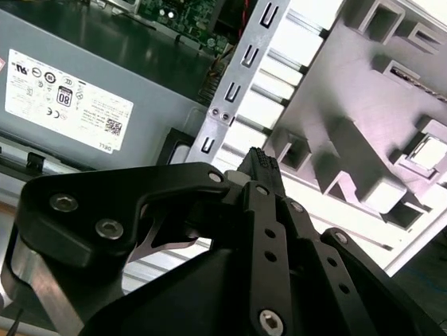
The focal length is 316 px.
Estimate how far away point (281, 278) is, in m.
0.078
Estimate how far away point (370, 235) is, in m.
0.457
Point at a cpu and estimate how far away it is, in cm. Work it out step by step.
Location: (431, 152)
Edge pixels: (420, 165), (437, 140)
Size in pixels = √((437 - 420)² + (165 - 140)²) = 30 px
Real size ≈ 3.3 cm
Depth = focal length × real size / size in pixels = 316 × 3.3 / 30 = 34.8 cm
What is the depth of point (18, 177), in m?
0.218
